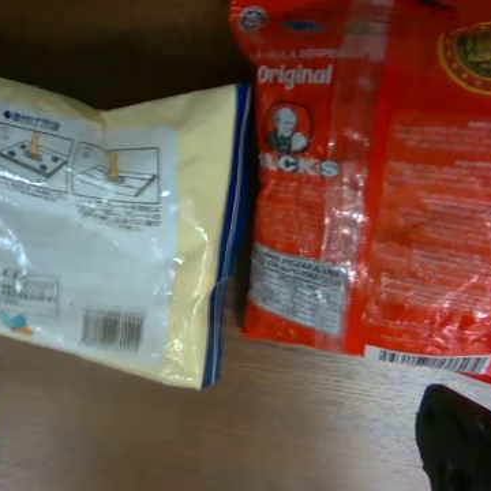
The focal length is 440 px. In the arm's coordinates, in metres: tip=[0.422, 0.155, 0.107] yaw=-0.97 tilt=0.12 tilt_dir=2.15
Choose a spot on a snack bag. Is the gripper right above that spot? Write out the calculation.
Snack bag: at (426, 96)
Spot straight below the gripper: (229, 242)
Offset right in the image ≈ 0.055 m
Offset up in the image ≈ 0.058 m
Image right, in the arm's axes = (cos(yaw), sin(yaw)) = (cos(-0.97), sin(-0.97)) = (0.565, -0.825)
Image up, in the arm's axes = (-sin(yaw), cos(yaw)) = (0.825, 0.565)
Move = offset right × image right + offset up × image up = 0.055 × (0.565, -0.825) + 0.058 × (0.825, 0.565) = (0.079, -0.013) m
Goal = tip + move = (0.422, 0.155) + (0.079, -0.013) = (0.501, 0.142) m
Length of the move = √(0.079² + (-0.013)²) = 0.080 m
Lined up (within 0.02 m)? 0.080 ≥ 0.02, so no
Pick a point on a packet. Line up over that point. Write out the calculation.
Packet: at (52, 206)
Spot straight below the gripper: (229, 242)
Offset right in the image ≈ -0.067 m
Offset up in the image ≈ 0.015 m
Image right, in the arm's axes = (cos(yaw), sin(yaw)) = (cos(-0.97), sin(-0.97)) = (0.565, -0.825)
Image up, in the arm's axes = (-sin(yaw), cos(yaw)) = (0.825, 0.565)
Move = offset right × image right + offset up × image up = -0.067 × (0.565, -0.825) + 0.015 × (0.825, 0.565) = (-0.025, 0.064) m
Goal = tip + move = (0.422, 0.155) + (-0.025, 0.064) = (0.397, 0.219) m
Length of the move = √((-0.025)² + 0.064²) = 0.069 m
Lined up already (within 0.02 m)? 0.069 ≥ 0.02, so no
